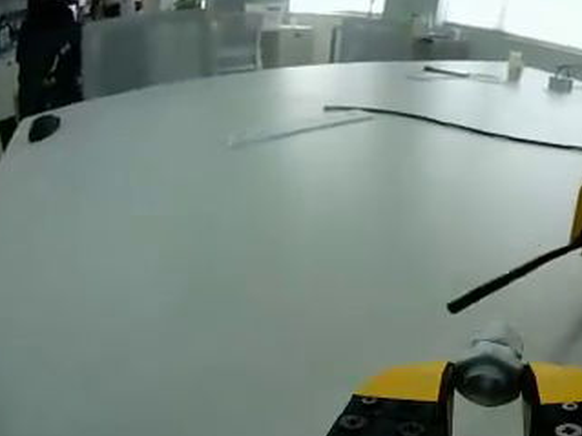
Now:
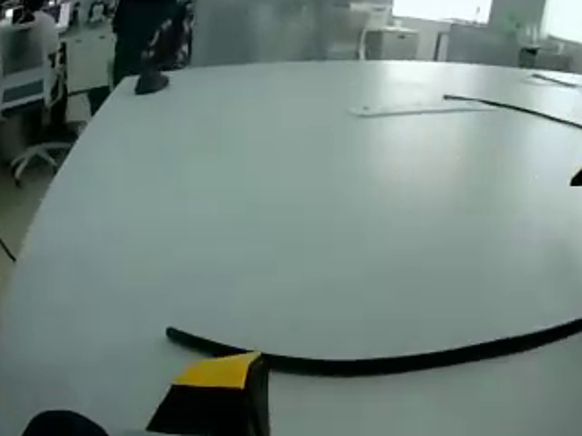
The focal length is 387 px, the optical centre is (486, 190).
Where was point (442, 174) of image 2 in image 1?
[317, 207]
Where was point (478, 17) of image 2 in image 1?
[373, 8]
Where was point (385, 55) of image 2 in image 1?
[282, 59]
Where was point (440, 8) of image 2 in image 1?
[335, 2]
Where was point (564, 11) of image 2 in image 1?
out of view
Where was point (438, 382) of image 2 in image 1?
out of view
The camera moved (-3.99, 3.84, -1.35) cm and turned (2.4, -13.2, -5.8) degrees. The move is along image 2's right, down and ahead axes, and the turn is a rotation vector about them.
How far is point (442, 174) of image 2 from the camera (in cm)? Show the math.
Same point in image 1: (317, 207)
Lens distortion: too large to triangulate
Depth ≈ 41.9 cm
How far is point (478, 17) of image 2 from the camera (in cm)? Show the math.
Same point in image 1: (373, 8)
Lens distortion: too large to triangulate
Depth ≈ 351.9 cm
